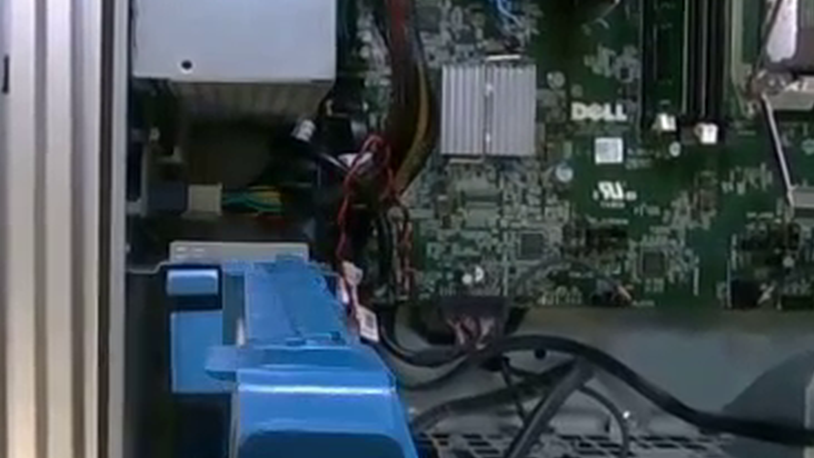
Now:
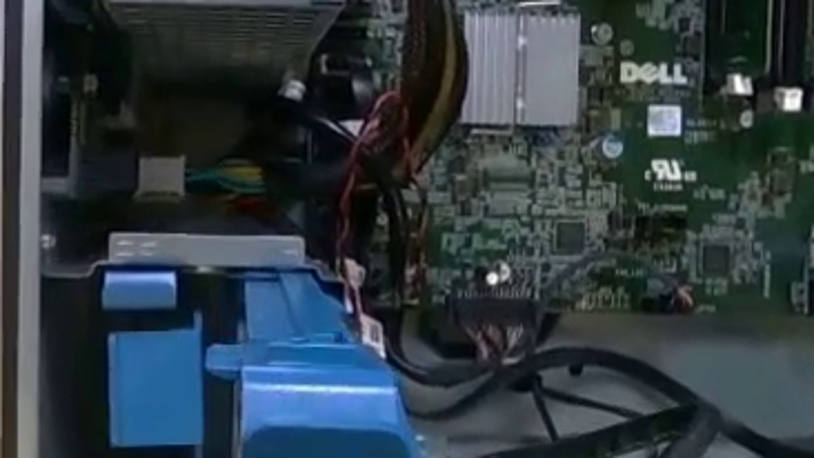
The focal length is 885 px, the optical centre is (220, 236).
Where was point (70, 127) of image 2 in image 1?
[141, 166]
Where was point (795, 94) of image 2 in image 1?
[711, 129]
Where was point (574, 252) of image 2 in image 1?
[535, 257]
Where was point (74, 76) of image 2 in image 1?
[144, 129]
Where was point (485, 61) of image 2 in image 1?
[460, 104]
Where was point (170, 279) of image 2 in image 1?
[213, 274]
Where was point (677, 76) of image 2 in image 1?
[618, 114]
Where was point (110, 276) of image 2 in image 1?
[171, 273]
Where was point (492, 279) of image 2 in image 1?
[468, 279]
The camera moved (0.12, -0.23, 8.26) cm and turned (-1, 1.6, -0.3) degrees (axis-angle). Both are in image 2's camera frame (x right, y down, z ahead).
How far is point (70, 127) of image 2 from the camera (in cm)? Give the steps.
Match in image 1: (141, 166)
Lens distortion: small
With the camera's turn undone = (141, 166) rotated by (1, -1.6, 0.3) degrees = (116, 150)
Parallax in x = 116 - 70 = 46 px
Pixels from centre = 116 - 220 = -104 px
Depth = (focal length * move right - pixels from centre * move ahead) / parallax = (885 * 0.12 - (-104) * 8.26) / 46 = (106.2 - (-859.04)) / 46 = 965.24 / 46 = 21.0 cm
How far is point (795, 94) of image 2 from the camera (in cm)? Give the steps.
Match in image 1: (711, 129)
Lens distortion: small
With the camera's turn undone = (711, 129) rotated by (1, -1.6, 0.3) degrees = (681, 117)
Parallax in x = 681 - 795 = -114 px
Pixels from centre = 681 - 220 = 461 px
Depth = (focal length * move right - pixels from centre * move ahead) / parallax = (885 * 0.12 - 461 * 8.26) / (-114) = (106.2 - 3807.86) / (-114) = -3701.66 / (-114) = 32.5 cm
